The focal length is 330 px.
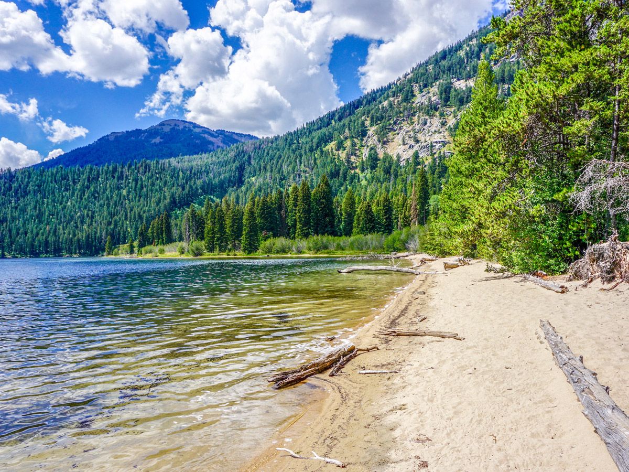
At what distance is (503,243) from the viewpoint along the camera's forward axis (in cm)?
1973

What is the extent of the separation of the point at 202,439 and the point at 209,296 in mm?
18393

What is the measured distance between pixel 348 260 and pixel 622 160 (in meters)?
51.8

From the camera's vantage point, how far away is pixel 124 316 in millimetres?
16906

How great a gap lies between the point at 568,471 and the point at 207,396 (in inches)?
261

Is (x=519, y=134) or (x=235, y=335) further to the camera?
(x=519, y=134)

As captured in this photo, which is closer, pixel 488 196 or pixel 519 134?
pixel 519 134

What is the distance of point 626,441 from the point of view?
156 inches

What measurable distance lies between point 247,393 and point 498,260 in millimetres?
23293

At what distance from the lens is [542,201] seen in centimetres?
1650

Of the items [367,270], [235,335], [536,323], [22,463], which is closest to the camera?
[22,463]

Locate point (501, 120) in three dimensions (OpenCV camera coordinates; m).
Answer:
(9.92, -6.12, 17.39)

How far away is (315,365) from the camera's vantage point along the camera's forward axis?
878 cm

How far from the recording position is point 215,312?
56.7 feet

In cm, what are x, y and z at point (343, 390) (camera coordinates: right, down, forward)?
(67, 358, 759)

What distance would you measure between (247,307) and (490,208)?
15.0 m

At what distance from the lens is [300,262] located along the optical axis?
2477 inches

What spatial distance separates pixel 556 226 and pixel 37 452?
2041 centimetres

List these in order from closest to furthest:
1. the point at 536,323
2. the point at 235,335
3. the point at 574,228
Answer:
1. the point at 536,323
2. the point at 235,335
3. the point at 574,228

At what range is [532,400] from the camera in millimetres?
5664

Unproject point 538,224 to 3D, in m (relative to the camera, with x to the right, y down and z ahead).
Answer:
(11.61, -0.59, 17.06)

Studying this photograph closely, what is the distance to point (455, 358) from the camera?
8305mm

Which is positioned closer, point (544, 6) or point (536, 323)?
point (536, 323)
